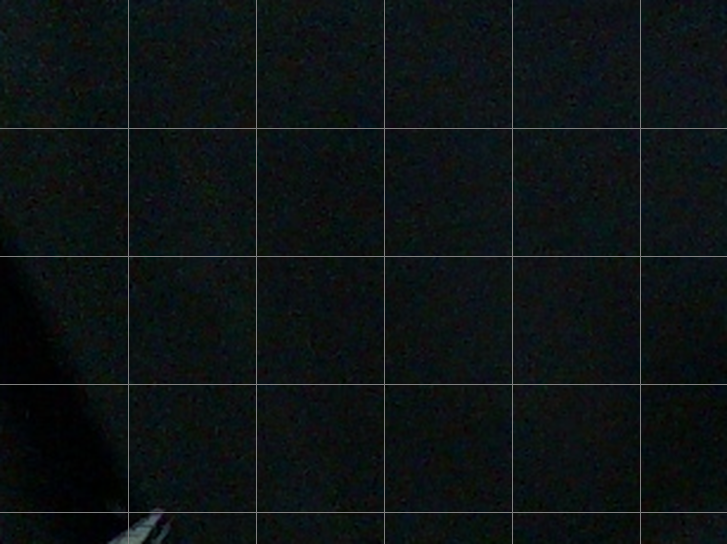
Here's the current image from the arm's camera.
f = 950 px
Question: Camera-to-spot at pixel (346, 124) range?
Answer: 22.7 cm

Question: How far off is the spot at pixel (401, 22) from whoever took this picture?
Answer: 21.5 cm

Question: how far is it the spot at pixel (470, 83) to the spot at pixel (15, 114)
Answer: 11.0 cm

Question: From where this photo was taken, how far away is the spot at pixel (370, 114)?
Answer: 22.5 cm

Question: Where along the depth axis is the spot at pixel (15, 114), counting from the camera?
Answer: 24.1 cm

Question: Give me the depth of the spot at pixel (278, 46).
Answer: 22.3 cm

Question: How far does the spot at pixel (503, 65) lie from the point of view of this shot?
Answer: 21.4 cm

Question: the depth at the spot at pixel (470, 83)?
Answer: 21.7 cm

